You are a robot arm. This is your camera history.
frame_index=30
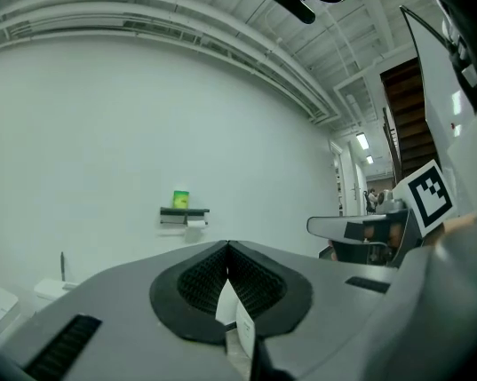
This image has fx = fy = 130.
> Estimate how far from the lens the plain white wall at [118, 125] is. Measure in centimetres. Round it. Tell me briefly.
Roughly 60 cm.
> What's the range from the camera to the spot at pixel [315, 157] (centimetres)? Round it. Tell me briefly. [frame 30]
Estimated at 197 cm.
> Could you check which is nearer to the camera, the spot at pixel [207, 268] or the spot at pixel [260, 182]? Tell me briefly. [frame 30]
The nearer one is the spot at pixel [207, 268].
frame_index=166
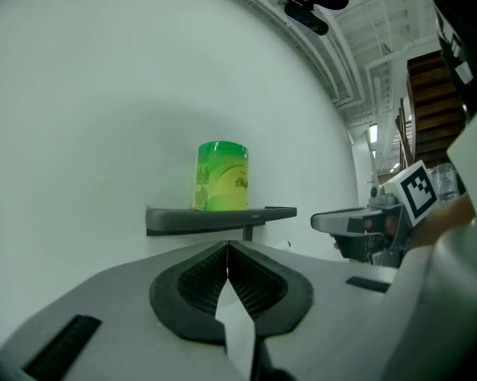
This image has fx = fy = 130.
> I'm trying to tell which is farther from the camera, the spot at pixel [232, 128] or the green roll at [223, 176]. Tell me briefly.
Farther: the spot at pixel [232, 128]
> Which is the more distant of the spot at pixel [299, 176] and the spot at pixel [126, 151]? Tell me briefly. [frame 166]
It would be the spot at pixel [299, 176].
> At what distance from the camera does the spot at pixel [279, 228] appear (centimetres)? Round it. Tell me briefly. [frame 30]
It's roughly 130 cm from the lens.
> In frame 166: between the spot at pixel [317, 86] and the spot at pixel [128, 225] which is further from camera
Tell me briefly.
It would be the spot at pixel [317, 86].
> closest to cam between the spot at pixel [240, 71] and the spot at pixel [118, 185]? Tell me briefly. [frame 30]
The spot at pixel [118, 185] is closer.
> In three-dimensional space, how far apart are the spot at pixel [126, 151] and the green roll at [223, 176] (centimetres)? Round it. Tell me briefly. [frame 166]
About 17 cm apart.
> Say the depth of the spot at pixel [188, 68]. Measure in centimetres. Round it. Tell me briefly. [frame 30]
The spot at pixel [188, 68] sits about 88 cm away.
